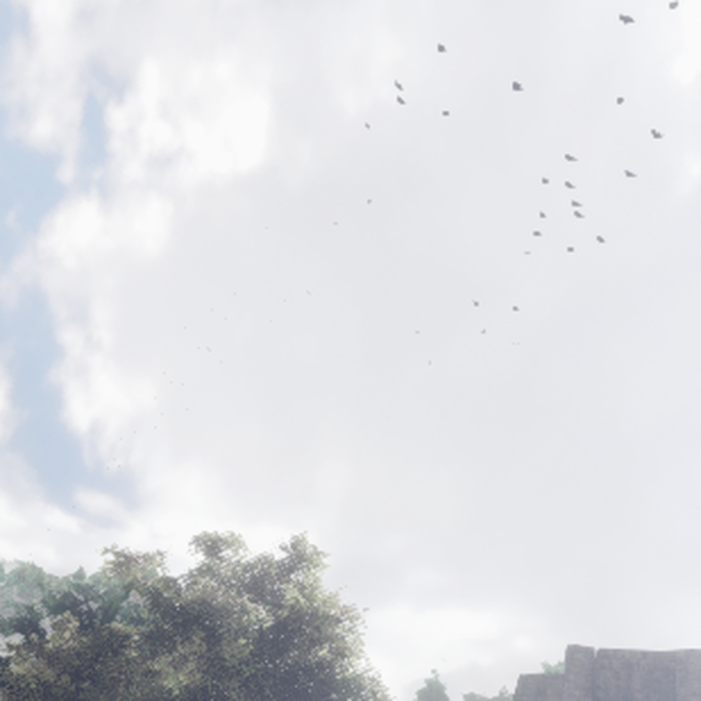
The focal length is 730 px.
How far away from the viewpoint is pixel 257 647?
24953mm

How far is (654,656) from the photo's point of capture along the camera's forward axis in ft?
97.4

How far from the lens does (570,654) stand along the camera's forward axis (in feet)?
103

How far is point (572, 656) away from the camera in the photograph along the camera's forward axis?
31171 mm

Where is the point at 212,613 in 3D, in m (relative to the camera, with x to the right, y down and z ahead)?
(-4.80, 9.48, 23.84)

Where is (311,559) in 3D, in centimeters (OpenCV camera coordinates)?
(-157, 893, 2838)

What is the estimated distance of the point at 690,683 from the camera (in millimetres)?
27983

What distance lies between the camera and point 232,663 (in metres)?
22.9

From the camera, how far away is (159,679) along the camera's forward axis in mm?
22065

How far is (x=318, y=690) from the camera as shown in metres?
25.8

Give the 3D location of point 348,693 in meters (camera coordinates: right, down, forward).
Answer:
(-0.08, 13.78, 26.41)

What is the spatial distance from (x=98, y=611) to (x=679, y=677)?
3245cm

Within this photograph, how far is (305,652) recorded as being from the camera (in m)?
24.5
